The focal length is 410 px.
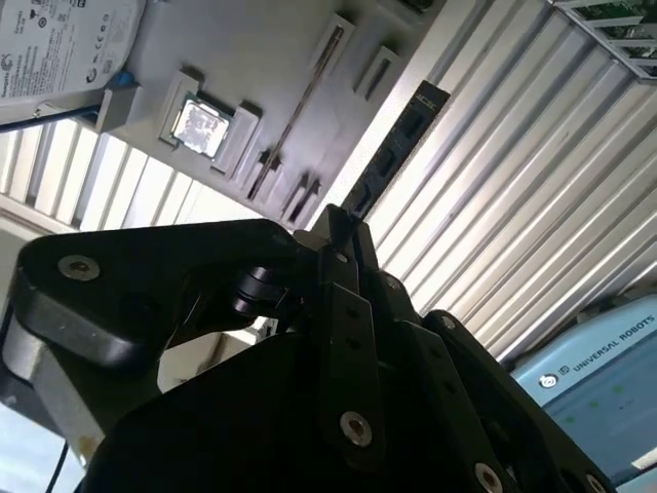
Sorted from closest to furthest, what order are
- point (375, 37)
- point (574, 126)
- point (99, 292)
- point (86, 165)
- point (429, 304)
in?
point (99, 292) < point (375, 37) < point (574, 126) < point (86, 165) < point (429, 304)

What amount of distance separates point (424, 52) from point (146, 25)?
0.628 ft

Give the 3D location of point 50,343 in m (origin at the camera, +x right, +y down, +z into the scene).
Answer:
(-0.046, 0.016, 0.066)

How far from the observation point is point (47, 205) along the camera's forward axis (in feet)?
1.145

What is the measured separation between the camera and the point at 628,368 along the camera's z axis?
0.370 meters

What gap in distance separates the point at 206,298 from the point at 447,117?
0.853 ft

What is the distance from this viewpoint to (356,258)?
13.1 centimetres

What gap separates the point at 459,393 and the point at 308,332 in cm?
3.4

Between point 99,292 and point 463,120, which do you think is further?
point 463,120

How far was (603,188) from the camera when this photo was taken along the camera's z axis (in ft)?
1.066

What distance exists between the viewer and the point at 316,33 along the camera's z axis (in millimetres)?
272

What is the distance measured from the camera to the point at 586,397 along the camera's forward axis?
1.273ft

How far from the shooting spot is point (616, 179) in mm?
321

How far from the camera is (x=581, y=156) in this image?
314mm

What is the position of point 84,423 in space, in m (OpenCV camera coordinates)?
(-0.037, 0.027, 0.061)

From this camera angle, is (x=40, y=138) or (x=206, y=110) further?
(x=40, y=138)

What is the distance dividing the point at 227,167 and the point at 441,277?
209 millimetres
